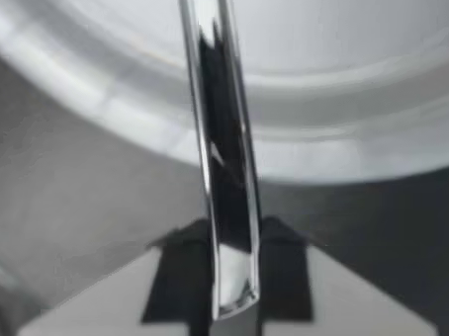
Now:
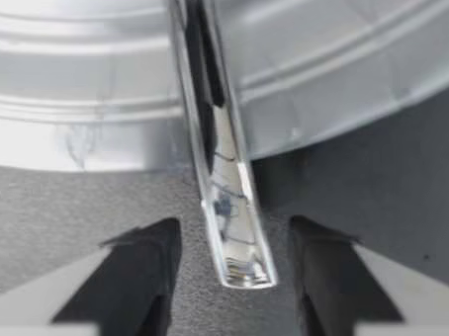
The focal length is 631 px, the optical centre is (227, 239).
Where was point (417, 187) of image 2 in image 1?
[367, 240]
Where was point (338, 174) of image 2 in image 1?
[315, 212]
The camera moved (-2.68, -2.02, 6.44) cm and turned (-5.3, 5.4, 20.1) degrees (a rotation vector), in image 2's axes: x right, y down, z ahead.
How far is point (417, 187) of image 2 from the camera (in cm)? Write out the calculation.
Same point in image 1: (367, 240)
Lens distortion: small
Without the rotation = (367, 240) rotated by (5.3, -5.4, -20.1) degrees = (289, 145)
Shift in x = 289 - 417 = -128 px
Pixels from centre = 289 - 227 = 62 px
Depth = (focal length * move right - pixels from centre * move ahead) / shift = (631 * (-2.68) - 62 * 6.44) / (-128) = (-1691.08 - 399.28) / (-128) = -2090.36 / (-128) = 16.3 cm
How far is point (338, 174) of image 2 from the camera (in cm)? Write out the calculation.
Same point in image 1: (315, 212)
Lens distortion: small
Without the rotation = (315, 212) rotated by (5.3, -5.4, -20.1) degrees = (232, 136)
Shift in x = 232 - 338 = -106 px
Pixels from centre = 232 - 227 = 5 px
Depth = (focal length * move right - pixels from centre * move ahead) / shift = (631 * (-2.68) - 5 * 6.44) / (-106) = (-1691.08 - 32.2) / (-106) = -1723.28 / (-106) = 16.3 cm
